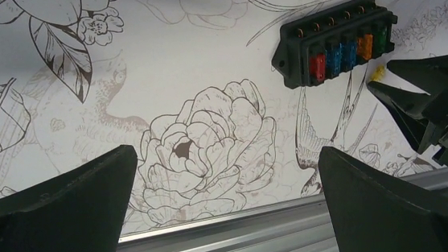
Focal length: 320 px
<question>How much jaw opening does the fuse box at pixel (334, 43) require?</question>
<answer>roughly 5 centimetres</answer>
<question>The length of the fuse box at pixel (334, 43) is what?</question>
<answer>roughly 11 centimetres</answer>
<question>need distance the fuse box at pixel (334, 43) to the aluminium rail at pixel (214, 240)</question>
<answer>roughly 21 centimetres</answer>
